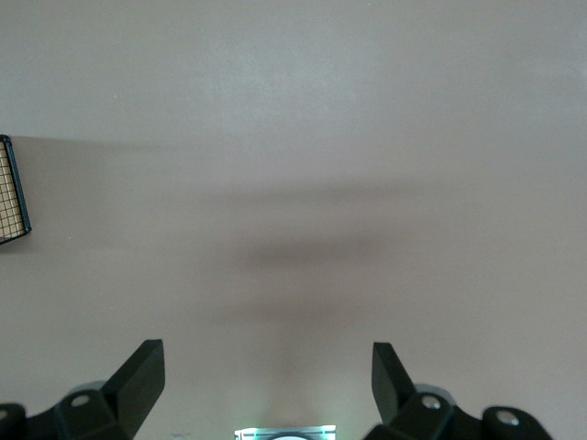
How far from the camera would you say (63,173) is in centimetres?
56.0

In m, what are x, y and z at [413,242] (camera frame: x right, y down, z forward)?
(0.197, 0.035, 0.594)

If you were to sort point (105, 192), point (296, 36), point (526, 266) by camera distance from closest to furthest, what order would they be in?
1. point (296, 36)
2. point (105, 192)
3. point (526, 266)

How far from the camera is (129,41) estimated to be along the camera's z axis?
51.2 centimetres

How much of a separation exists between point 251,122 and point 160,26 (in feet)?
0.612

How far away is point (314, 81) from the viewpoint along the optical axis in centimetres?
52.8

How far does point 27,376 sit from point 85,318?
0.560ft

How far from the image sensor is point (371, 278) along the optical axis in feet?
2.002

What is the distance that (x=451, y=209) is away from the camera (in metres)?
0.581

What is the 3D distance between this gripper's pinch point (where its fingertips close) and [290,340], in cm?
50.1

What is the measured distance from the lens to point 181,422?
68.3cm

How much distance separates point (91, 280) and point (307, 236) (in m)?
0.381

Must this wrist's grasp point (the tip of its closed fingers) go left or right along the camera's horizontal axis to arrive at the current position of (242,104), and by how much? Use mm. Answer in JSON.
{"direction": "left", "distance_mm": 70}

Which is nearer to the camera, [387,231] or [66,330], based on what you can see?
[387,231]

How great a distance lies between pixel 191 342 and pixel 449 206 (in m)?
0.507

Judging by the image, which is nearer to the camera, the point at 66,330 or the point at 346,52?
the point at 346,52

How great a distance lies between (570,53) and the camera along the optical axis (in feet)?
1.713

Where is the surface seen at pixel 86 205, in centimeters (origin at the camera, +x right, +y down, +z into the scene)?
(-34.1, -2.5, 57.4)

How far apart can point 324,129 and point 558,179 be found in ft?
1.275

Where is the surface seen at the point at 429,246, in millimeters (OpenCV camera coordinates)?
(225, 42, 597)

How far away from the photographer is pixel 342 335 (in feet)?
2.093

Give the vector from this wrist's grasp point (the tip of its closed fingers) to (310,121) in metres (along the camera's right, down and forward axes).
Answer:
(0.033, -0.213, 0.380)

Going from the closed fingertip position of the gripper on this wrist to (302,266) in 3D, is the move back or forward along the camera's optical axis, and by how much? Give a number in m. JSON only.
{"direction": "forward", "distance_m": 0.440}

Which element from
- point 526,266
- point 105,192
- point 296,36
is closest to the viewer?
point 296,36

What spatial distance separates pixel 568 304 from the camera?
62.7 centimetres

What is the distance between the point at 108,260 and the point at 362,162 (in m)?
0.453
